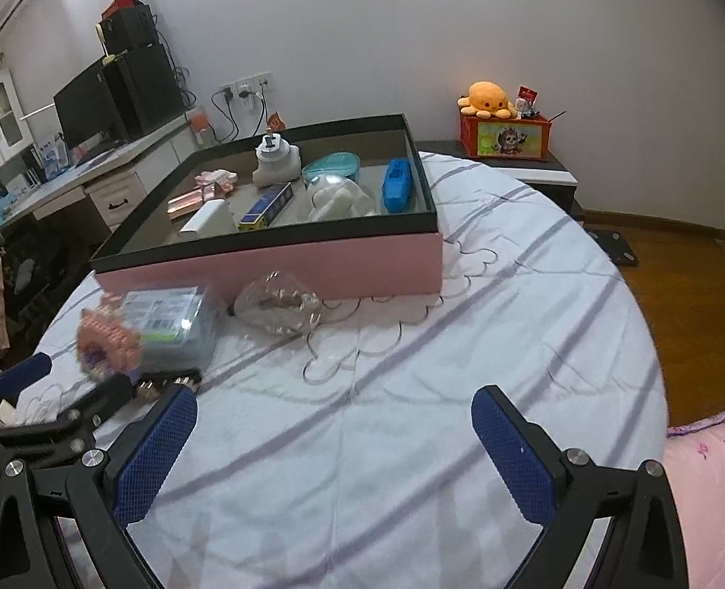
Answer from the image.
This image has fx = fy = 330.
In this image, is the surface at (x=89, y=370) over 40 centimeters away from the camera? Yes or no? No.
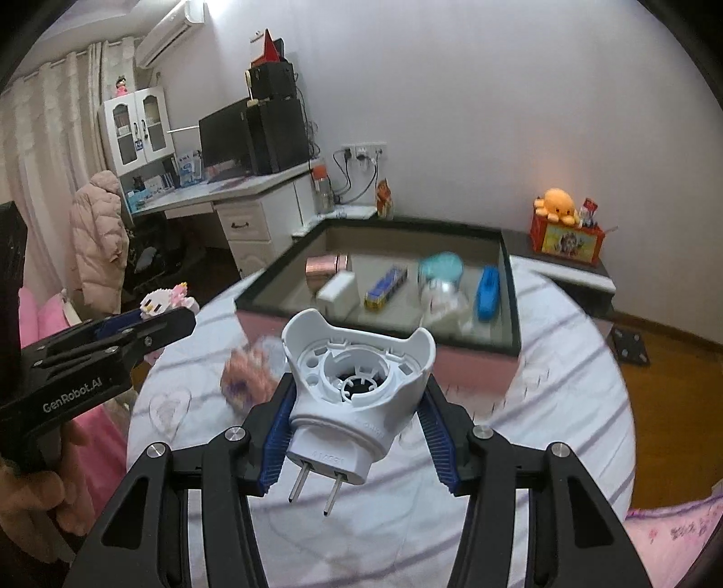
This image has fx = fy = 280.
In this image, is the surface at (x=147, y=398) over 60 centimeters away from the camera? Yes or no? No.
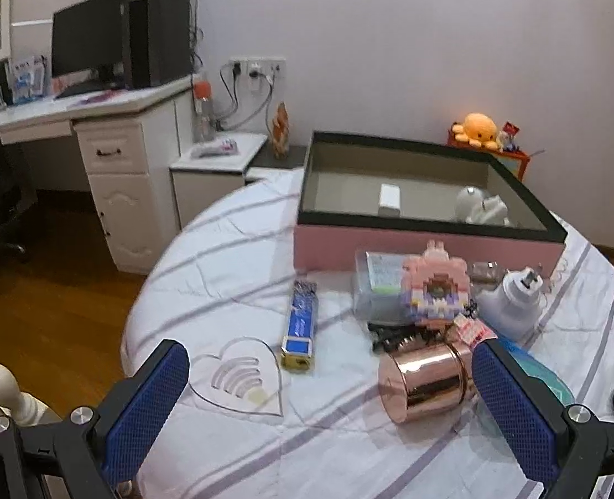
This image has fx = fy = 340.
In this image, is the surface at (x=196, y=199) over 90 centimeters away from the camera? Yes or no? Yes.
